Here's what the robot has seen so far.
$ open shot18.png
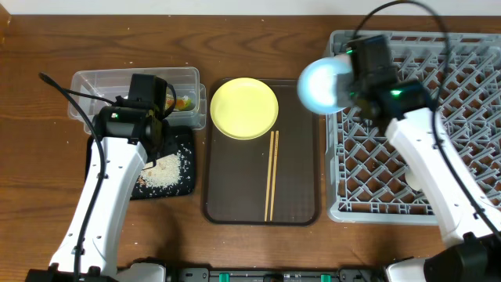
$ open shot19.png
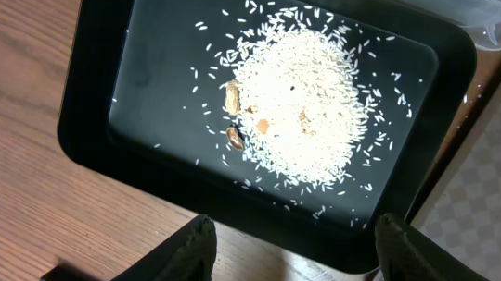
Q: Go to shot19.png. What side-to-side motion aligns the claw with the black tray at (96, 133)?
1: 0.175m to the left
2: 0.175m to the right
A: 1
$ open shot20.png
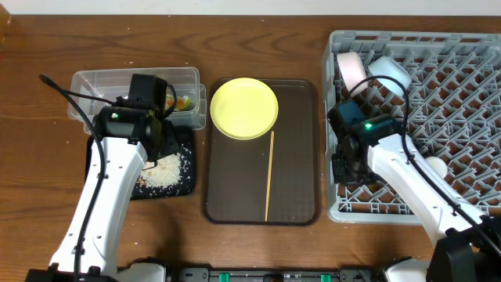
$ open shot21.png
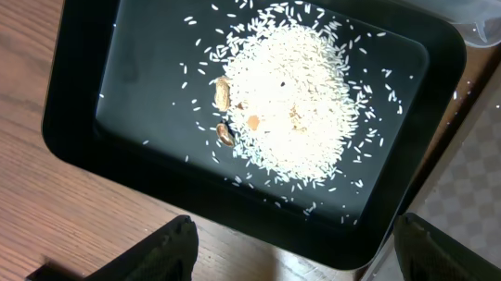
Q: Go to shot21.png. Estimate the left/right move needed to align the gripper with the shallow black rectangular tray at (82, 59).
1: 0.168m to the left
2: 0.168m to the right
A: 1
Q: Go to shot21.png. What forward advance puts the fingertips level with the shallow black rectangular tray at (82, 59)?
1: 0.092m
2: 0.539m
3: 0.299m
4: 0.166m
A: 4
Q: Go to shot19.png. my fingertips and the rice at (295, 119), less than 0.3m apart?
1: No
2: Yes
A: 2
